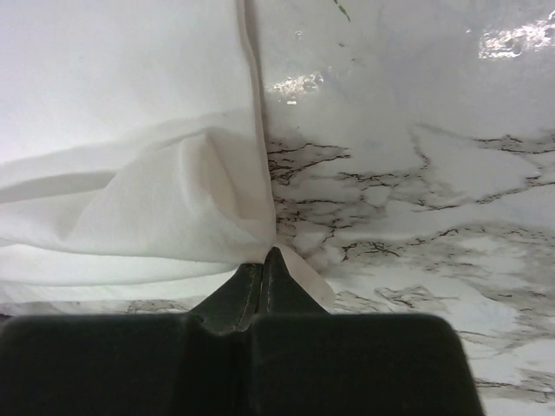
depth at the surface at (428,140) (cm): 11
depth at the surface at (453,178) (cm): 11
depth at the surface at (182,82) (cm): 12
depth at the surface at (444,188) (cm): 12
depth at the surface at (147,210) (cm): 15
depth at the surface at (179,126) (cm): 13
